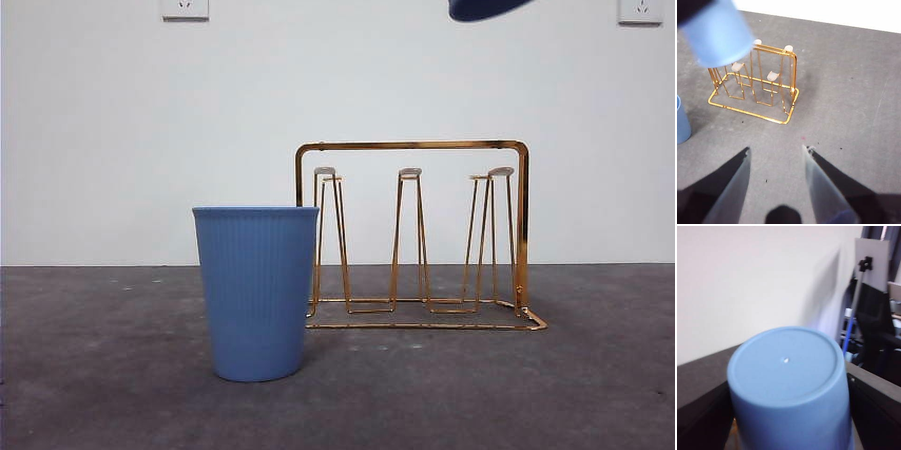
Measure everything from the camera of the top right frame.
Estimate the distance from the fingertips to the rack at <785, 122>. 39.4 cm
